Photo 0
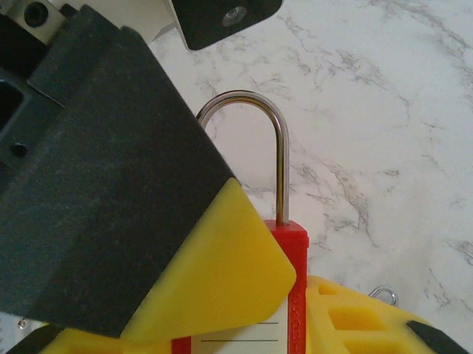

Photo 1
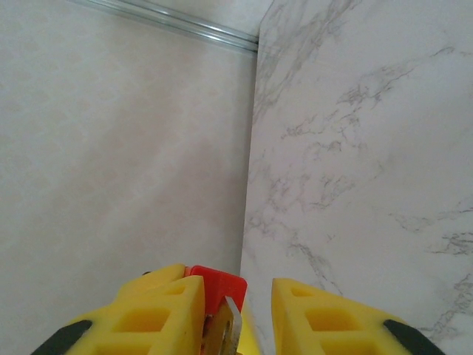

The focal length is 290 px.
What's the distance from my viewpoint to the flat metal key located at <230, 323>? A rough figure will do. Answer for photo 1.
81 mm.
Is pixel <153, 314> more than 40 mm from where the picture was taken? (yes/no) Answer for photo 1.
Yes.
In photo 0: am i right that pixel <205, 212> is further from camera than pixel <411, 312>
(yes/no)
No.
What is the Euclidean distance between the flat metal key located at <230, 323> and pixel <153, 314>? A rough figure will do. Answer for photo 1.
22 mm.
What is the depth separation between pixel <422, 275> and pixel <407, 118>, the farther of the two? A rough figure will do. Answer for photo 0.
80 mm.
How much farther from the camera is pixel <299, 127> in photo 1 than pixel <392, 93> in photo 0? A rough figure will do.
79 mm.
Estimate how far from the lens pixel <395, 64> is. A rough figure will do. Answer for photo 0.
355 mm.
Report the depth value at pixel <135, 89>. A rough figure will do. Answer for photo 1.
621 mm.
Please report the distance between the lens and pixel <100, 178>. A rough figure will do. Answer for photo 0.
48 mm.
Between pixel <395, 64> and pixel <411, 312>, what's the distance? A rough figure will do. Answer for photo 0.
285 mm.
